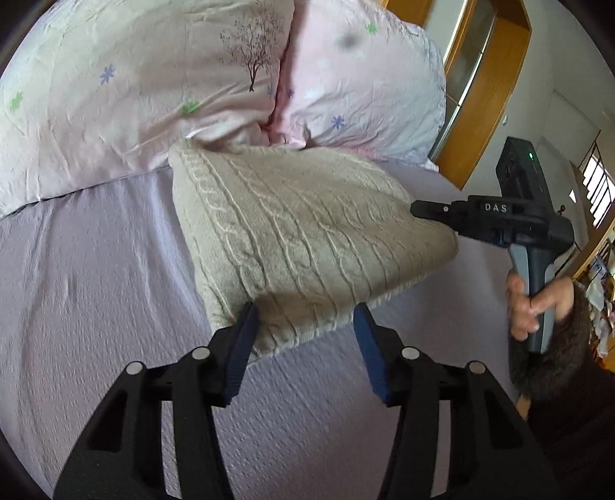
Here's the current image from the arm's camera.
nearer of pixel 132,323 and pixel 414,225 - pixel 132,323
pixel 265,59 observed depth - 24.3 cm
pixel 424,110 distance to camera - 38.9 cm
